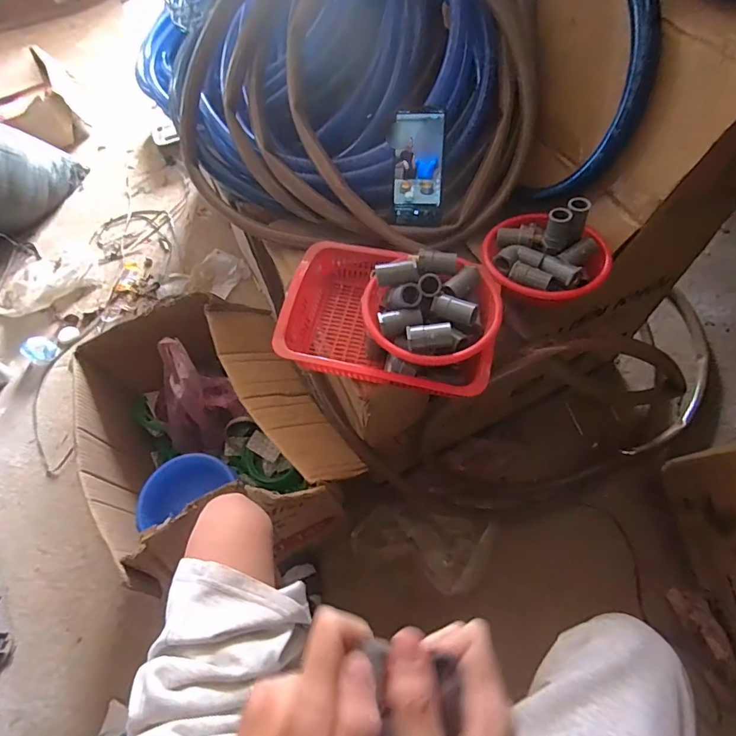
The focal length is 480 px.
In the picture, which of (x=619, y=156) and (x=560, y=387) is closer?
(x=619, y=156)

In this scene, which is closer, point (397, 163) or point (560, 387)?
point (397, 163)

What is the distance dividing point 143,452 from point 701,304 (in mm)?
1453

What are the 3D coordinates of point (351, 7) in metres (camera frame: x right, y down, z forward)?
(-0.028, -0.594, 0.785)

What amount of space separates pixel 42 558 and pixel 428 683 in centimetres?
113.5

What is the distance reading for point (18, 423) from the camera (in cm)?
121.5

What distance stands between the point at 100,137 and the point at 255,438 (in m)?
1.531

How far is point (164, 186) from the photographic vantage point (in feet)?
5.434

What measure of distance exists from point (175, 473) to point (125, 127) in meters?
1.573

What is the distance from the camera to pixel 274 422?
82.3 cm

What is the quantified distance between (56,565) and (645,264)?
1324 mm

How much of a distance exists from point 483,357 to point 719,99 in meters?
0.404

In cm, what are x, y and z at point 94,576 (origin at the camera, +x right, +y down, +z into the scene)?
(-58.6, 44.6, 102.1)

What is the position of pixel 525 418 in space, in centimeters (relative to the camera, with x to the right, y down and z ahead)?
(36.1, 11.6, 108.8)

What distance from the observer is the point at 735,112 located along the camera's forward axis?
21.51 inches

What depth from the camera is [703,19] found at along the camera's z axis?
23.04 inches

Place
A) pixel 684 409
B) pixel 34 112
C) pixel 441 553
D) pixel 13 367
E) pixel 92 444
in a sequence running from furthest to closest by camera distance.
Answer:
pixel 34 112 → pixel 13 367 → pixel 684 409 → pixel 441 553 → pixel 92 444

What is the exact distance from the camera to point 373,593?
1001 millimetres

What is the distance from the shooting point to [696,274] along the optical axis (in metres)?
1.336

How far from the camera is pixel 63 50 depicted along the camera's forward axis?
81.60 inches

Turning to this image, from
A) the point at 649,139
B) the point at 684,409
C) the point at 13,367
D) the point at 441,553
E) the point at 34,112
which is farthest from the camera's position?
the point at 34,112

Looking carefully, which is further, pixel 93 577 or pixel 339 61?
pixel 93 577

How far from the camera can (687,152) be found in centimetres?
58.8
